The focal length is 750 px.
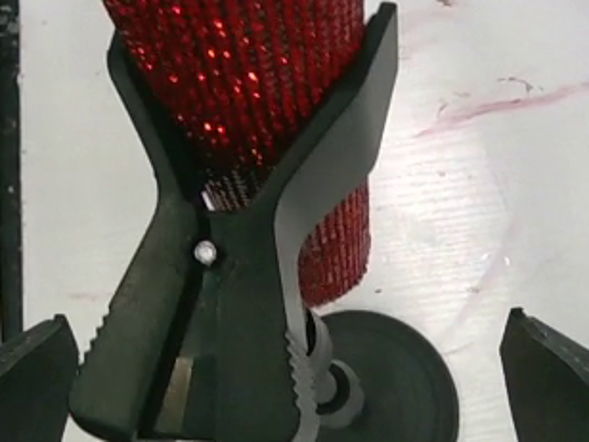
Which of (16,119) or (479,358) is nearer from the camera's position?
(479,358)

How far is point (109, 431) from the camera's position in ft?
0.365

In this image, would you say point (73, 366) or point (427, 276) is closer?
point (73, 366)

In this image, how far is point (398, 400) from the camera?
1.285 ft

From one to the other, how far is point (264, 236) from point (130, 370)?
1.12 inches

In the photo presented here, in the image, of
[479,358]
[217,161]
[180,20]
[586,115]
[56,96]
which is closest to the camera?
[180,20]

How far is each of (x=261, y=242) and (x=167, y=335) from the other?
20 millimetres

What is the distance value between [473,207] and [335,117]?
321mm

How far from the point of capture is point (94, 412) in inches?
4.41

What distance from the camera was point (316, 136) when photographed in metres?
0.122

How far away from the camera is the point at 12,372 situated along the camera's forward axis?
0.119m

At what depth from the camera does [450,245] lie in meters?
0.425

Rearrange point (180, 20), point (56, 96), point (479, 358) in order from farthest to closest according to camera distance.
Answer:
point (56, 96) → point (479, 358) → point (180, 20)

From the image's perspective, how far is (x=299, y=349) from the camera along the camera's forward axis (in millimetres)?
116

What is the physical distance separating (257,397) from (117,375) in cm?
2.2

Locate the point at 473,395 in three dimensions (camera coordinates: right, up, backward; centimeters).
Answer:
(9.6, -9.3, -39.8)

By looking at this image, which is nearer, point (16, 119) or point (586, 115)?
point (586, 115)

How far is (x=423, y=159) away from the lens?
443 millimetres

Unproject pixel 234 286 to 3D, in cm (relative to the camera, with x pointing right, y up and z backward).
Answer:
(-0.9, -1.0, -11.5)

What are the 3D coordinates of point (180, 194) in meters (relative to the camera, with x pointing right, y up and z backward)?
(-0.018, 0.004, -0.122)

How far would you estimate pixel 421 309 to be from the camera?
0.416 metres

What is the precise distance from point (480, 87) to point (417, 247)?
107 millimetres

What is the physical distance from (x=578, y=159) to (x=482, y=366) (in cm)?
13.2
